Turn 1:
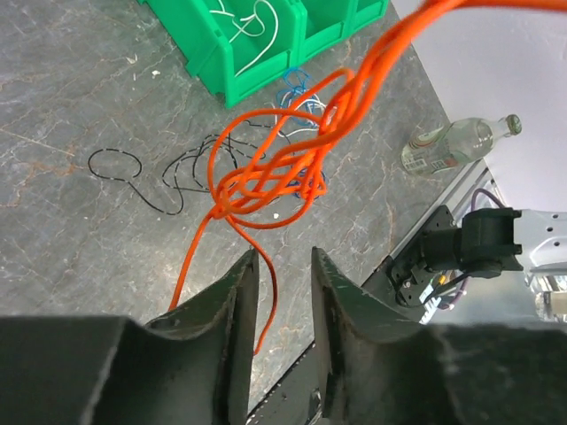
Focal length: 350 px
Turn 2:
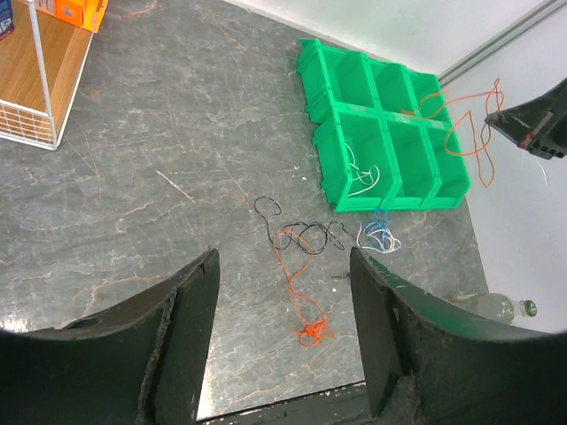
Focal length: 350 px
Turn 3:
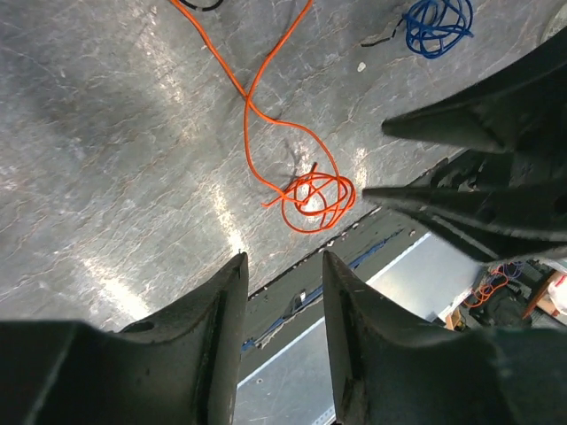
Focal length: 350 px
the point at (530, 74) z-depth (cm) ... 15
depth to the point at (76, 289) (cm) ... 19
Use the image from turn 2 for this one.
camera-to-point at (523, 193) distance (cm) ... 81
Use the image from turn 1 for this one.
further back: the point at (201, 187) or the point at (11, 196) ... point at (201, 187)
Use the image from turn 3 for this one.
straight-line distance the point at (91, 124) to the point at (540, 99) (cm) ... 20
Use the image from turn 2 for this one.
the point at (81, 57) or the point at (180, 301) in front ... point at (180, 301)
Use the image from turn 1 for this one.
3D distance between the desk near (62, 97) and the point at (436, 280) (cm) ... 55
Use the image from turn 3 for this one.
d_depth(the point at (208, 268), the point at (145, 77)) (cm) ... 9
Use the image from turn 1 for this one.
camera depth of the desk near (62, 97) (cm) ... 31
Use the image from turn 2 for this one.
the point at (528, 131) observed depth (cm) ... 44
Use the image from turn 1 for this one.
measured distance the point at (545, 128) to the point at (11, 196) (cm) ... 79
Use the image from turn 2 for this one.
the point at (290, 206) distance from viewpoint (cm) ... 60
